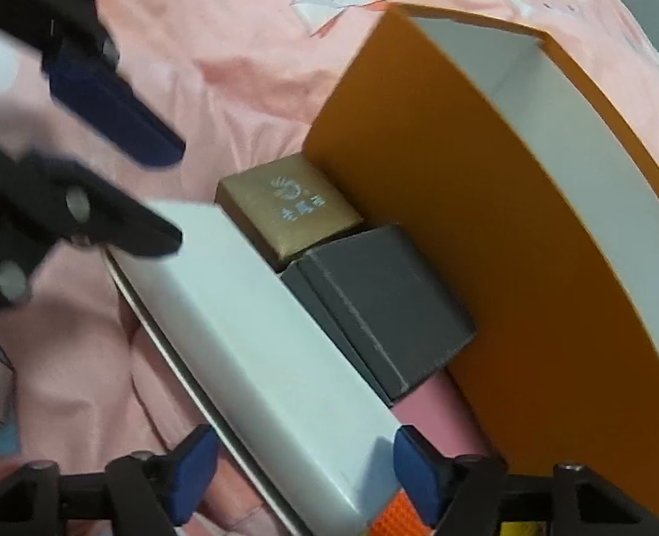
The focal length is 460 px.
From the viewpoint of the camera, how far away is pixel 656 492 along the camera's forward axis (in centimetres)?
17.1

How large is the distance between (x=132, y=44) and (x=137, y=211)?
16.4 cm

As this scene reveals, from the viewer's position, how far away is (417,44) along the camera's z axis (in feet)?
0.685

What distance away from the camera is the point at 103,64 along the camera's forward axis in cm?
14.5

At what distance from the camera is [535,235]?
19.5 centimetres

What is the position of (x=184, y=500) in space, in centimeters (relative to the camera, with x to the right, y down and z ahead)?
(-3.3, 5.1, 8.9)

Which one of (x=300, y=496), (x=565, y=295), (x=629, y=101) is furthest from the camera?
(x=629, y=101)

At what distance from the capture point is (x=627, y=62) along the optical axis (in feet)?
1.423

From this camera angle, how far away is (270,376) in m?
0.161

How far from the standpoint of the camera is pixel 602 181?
323 millimetres

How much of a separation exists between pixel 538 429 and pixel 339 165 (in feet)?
0.630

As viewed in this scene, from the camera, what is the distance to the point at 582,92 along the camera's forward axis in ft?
1.064

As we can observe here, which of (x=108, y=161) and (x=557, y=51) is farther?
(x=557, y=51)

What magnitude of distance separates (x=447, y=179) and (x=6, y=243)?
0.193 meters

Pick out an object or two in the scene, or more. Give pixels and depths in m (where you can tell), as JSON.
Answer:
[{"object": "orange knitted toy", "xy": [396, 528]}, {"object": "white box", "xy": [266, 354], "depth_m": 0.169}, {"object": "orange box", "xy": [532, 254], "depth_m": 0.199}]

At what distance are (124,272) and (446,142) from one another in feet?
0.530

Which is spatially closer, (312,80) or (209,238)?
(209,238)

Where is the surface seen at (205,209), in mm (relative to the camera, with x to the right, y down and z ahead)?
(-63, -31, 227)
